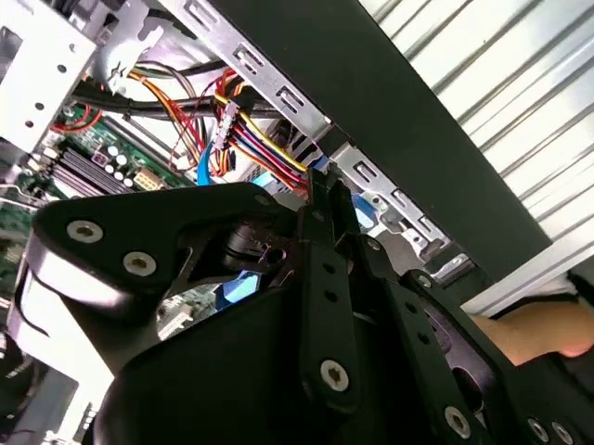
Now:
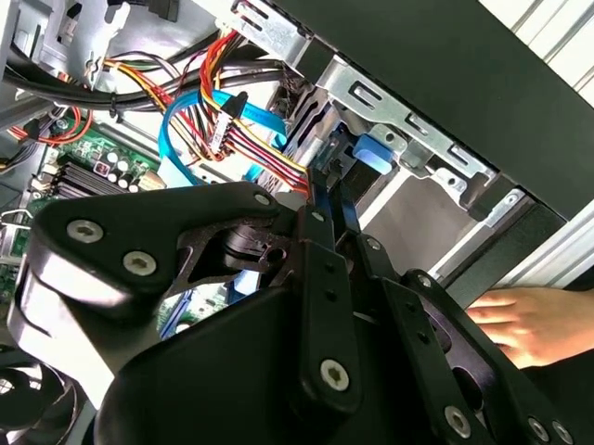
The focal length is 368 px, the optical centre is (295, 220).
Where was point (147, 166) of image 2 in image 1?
[143, 162]
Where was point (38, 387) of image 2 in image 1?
[3, 356]
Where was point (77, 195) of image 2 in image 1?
[72, 180]
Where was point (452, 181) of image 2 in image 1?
[417, 239]
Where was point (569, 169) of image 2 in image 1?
[502, 246]
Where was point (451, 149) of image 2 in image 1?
[421, 219]
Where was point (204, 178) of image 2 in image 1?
[196, 182]
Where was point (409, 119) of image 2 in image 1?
[394, 193]
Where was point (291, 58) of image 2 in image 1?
[314, 136]
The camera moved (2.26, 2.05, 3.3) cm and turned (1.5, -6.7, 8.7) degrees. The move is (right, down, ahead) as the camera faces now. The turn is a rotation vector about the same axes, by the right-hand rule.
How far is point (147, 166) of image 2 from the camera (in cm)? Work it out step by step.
In image 1: (143, 162)
Lens distortion: small
Corrected for the turn = (143, 162) rotated by (-1.5, 6.7, -8.7) degrees = (186, 193)
Disparity in x = 186 - 147 = 39 px
Pixels from centre = 186 - 295 = -109 px
Depth = (focal length * move right - pixels from centre * move ahead) / disparity = (368 * 2.26 - (-109) * 3.3) / 39 = (831.68 - (-359.7)) / 39 = 1191.38 / 39 = 30.5 cm
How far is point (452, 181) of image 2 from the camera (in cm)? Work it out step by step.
In image 1: (417, 239)
Lens distortion: small
Corrected for the turn = (417, 239) rotated by (-1.5, 6.7, -8.7) degrees = (469, 227)
Disparity in y = 227 - 181 = 46 px
Pixels from centre = 227 - 220 = 7 px
Depth = (focal length * move down - pixels from centre * move ahead) / disparity = (368 * 2.05 - 7 * 3.3) / 46 = (754.4 - 23.1) / 46 = 731.3 / 46 = 15.9 cm
